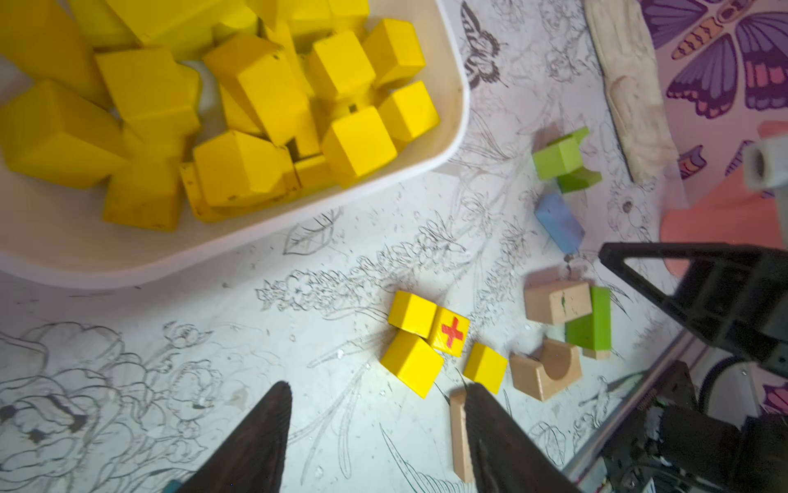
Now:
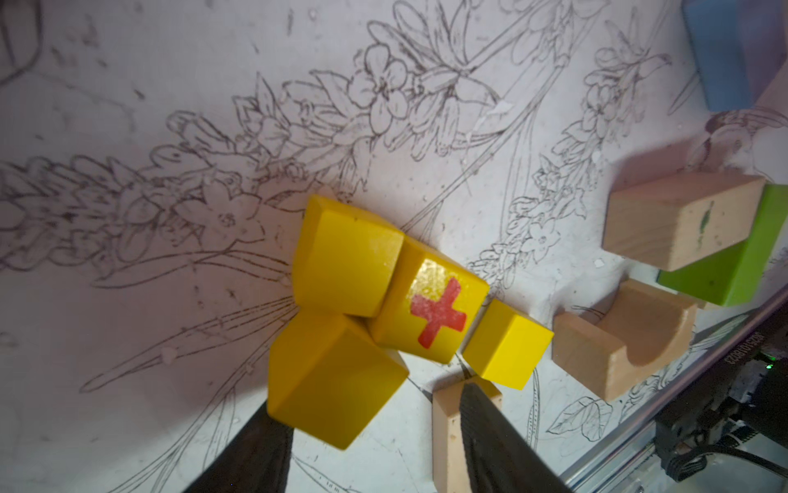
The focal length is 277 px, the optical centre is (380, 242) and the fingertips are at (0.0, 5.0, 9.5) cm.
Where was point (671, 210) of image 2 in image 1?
[546, 295]
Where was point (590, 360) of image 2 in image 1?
[529, 376]
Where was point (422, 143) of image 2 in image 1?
[438, 267]
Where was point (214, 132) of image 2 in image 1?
[369, 262]
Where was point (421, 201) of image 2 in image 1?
[438, 290]
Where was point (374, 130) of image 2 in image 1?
[420, 262]
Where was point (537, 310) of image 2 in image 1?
[499, 352]
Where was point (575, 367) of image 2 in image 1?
[524, 385]
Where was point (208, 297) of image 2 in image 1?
[358, 327]
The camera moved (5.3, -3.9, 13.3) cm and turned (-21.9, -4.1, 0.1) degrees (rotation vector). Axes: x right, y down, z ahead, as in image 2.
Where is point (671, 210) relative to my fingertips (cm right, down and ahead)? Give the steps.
In image 1: (546, 295)
Lens distortion: small
Corrected for the turn = (546, 295) rotated by (21.9, 4.1, -0.1) degrees = (574, 187)
Disparity in x = 574 - 671 = -97 px
Pixels from centre = 574 - 380 = 194 px
Depth = (focal length * move right - pixels from centre * move ahead) / disparity = (277 * 5.3 - 194 * 13.3) / (-97) = (1468.1 - 2580.2) / (-97) = -1112.1 / (-97) = 11.5 cm
Right of the camera: about 12.2 cm
Down from the camera: about -1.2 cm
Offset = (right, down, depth) - fingertips = (12.2, -1.2, 11.5) - (0.0, 5.0, 9.5) = (12.2, -6.2, 2.0) cm
Would the fingertips close on that exact spot? no
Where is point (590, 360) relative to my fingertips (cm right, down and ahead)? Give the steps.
In image 1: (529, 376)
Lens distortion: small
Corrected for the turn = (529, 376) rotated by (21.9, 4.1, -0.1) degrees = (539, 263)
Disparity in y = 263 - 360 = -97 px
Pixels from centre = 263 - 242 = 21 px
Depth = (focal length * move down - pixels from centre * move ahead) / disparity = (277 * (-3.9) - 21 * 13.3) / (-97) = (-1080.3 - 279.3) / (-97) = -1359.6 / (-97) = 14.0 cm
Right of the camera: about 10.7 cm
Down from the camera: about 5.6 cm
Offset = (right, down, depth) - fingertips = (10.7, 5.6, 14.0) - (0.0, 5.0, 9.5) = (10.7, 0.6, 4.5) cm
Would the fingertips close on that exact spot? no
